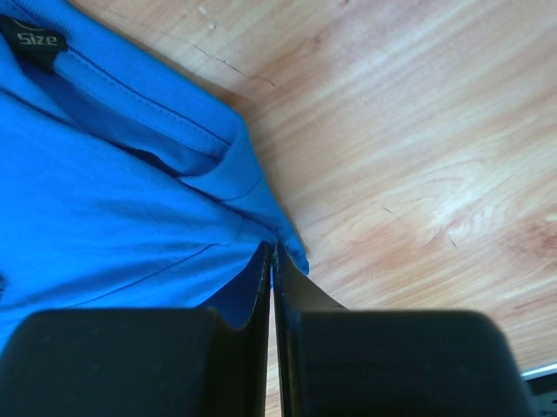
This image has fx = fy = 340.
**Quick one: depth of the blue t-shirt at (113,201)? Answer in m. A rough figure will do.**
The camera is 0.14m from the blue t-shirt at (113,201).

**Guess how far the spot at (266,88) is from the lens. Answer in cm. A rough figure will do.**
Roughly 12cm from the viewpoint.

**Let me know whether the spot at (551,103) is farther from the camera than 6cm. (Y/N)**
Y

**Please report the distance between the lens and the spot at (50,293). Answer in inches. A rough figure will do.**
7in, roughly.

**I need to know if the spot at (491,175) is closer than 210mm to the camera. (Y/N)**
Y

